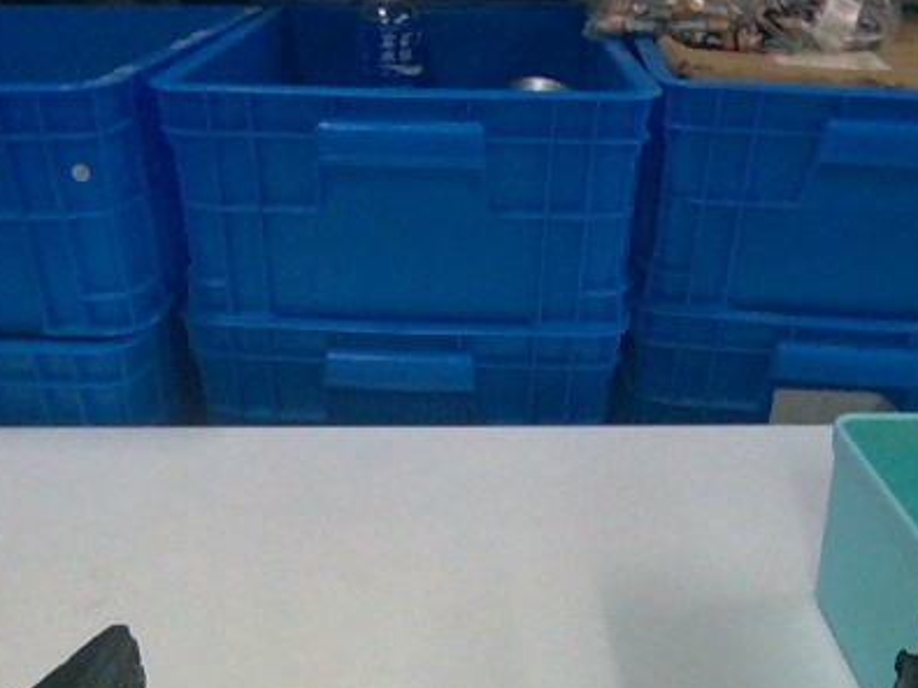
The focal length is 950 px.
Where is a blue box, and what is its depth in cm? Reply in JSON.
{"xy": [447, 201], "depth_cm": 59.4}
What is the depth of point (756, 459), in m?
0.590
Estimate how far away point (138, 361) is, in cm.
61.8
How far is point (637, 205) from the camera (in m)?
0.661
